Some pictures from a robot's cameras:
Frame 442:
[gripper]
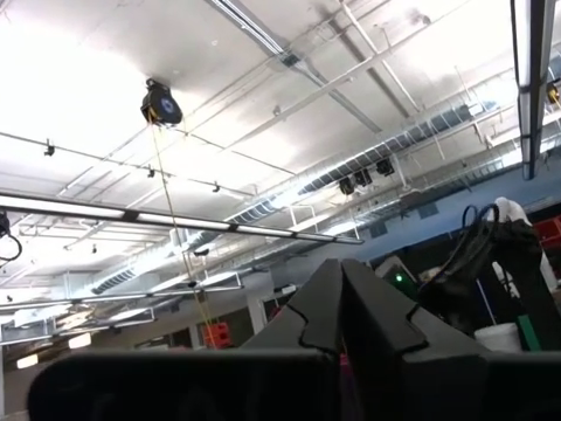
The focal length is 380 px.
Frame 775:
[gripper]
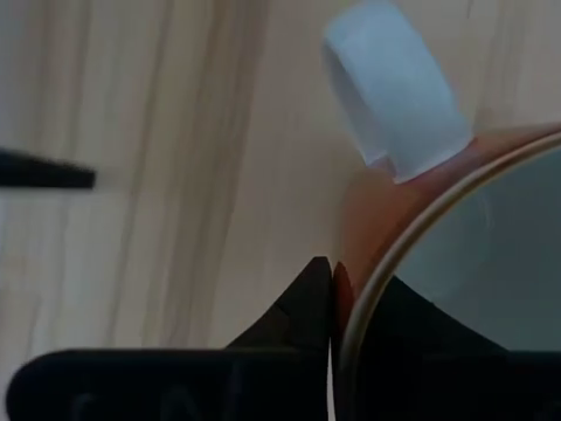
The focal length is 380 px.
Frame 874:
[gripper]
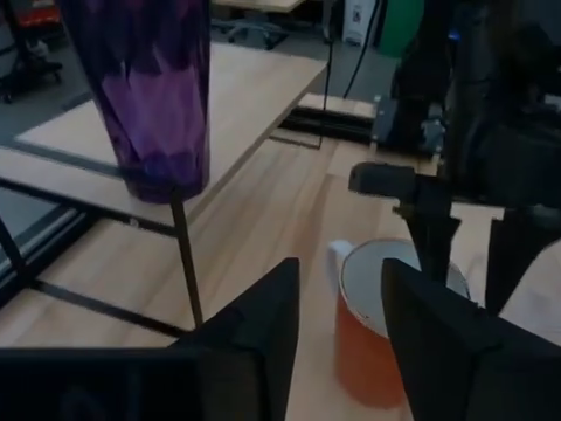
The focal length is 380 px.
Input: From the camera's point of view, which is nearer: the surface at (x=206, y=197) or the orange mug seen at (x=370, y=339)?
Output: the orange mug seen at (x=370, y=339)
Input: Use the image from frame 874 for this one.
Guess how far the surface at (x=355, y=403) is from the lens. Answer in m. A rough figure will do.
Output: 0.3 metres
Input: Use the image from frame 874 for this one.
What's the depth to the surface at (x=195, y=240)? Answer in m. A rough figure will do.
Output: 0.5 metres
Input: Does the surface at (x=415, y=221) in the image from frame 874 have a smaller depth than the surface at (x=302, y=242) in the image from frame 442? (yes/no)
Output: yes
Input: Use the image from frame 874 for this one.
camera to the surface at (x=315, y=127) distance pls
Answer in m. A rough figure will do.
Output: 0.7 metres
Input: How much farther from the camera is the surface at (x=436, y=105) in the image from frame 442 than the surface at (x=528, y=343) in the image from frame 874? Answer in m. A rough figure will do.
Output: 3.5 metres
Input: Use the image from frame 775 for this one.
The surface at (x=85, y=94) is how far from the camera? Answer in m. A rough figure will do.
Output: 0.2 metres
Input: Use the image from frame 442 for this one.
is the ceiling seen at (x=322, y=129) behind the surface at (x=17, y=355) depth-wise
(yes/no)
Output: no
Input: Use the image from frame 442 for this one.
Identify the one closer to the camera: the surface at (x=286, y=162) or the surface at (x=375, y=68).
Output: the surface at (x=375, y=68)
